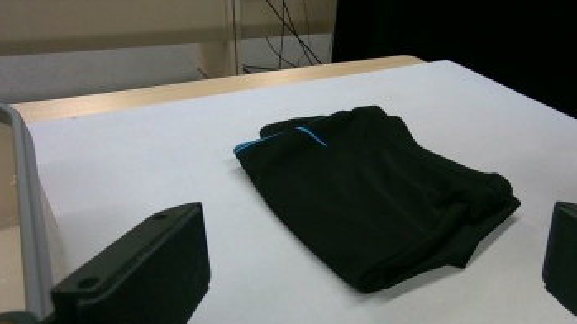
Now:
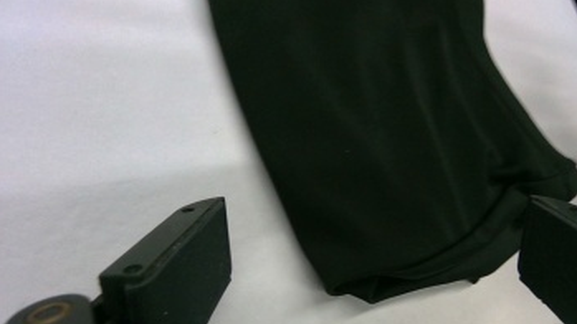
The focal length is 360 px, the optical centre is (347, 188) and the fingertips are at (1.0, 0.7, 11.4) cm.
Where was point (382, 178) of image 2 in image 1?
[365, 227]
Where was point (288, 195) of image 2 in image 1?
[317, 250]
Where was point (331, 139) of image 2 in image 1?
[331, 220]
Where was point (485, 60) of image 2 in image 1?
[416, 151]
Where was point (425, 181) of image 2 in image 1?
[390, 219]
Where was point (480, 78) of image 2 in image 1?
[415, 160]
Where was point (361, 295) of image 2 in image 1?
[380, 286]
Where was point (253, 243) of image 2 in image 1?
[311, 281]
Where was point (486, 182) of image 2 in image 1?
[432, 207]
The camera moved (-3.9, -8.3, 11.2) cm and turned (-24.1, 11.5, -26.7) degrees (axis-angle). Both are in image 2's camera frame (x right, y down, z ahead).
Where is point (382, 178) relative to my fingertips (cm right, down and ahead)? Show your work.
Match in image 1: (365, 227)
Lens distortion: small
Corrected for the turn = (365, 227) rotated by (24.1, -11.5, 26.7) degrees = (309, 63)
Disparity in y = 63 - 178 = -115 px
Pixels from centre = 63 - 188 = -125 px
Depth = (focal length * move down - pixels from centre * move ahead) / disparity = (360 * (-8.3) - (-125) * 11.2) / (-115) = (-2988 - (-1400)) / (-115) = -1588 / (-115) = 13.8 cm
Right of the camera = (x - centre x) * depth / focal length = (382 - 347) * 13.8 / 360 = 1.3 cm
Down from the camera = (y - centre y) * depth / focal length = (178 - 188) * 13.8 / 360 = -0.4 cm
Offset = (right, down, depth) - fingertips = (1.3, -0.4, 13.8) - (1.0, 0.7, 11.4) = (0.3, -1.1, 2.4) cm
Between the fingers? no
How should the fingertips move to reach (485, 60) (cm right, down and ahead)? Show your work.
Match in image 1: (416, 151)
Lens distortion: small
Corrected for the turn = (416, 151) rotated by (24.1, -11.5, 26.7) degrees = (396, 13)
Disparity in x = 396 - 485 = -89 px
Pixels from centre = 396 - 347 = 49 px
Depth = (focal length * move right - pixels from centre * move ahead) / disparity = (360 * (-3.9) - 49 * 11.2) / (-89) = (-1404 - 548.8) / (-89) = -1952.8 / (-89) = 21.9 cm
Right of the camera = (x - centre x) * depth / focal length = (485 - 347) * 21.9 / 360 = 8.4 cm
Down from the camera = (y - centre y) * depth / focal length = (60 - 188) * 21.9 / 360 = -7.8 cm
Offset = (right, down, depth) - fingertips = (8.4, -7.8, 21.9) - (1.0, 0.7, 11.4) = (7.4, -8.5, 10.5) cm
Between the fingers? no
